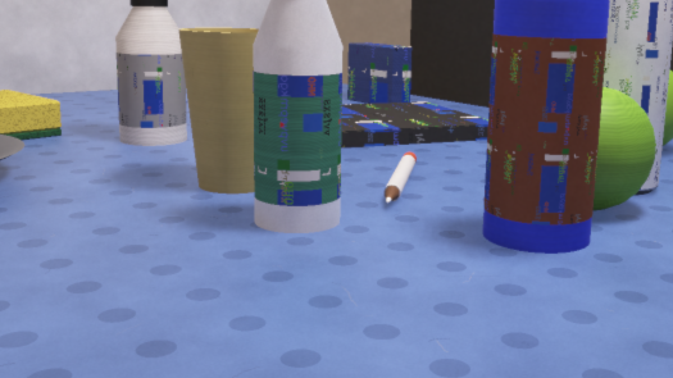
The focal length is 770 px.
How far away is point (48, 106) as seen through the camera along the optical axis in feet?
2.21

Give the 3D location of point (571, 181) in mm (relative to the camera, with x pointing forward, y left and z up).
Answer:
(379, -117, 4)

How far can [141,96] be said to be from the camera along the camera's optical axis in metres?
0.64

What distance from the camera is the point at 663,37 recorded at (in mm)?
478

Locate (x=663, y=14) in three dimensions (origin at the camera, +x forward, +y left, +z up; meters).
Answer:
(0.474, -0.207, 0.110)

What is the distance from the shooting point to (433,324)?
302 mm

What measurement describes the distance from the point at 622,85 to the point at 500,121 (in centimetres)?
14.5

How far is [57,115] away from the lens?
680 mm

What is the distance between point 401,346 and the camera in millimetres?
284

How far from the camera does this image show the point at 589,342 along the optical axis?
0.29 m

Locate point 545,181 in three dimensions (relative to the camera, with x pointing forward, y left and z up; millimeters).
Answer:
(378, -104, 4)

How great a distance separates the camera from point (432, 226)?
43.2 cm

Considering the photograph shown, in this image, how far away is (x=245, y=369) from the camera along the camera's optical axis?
0.875 feet
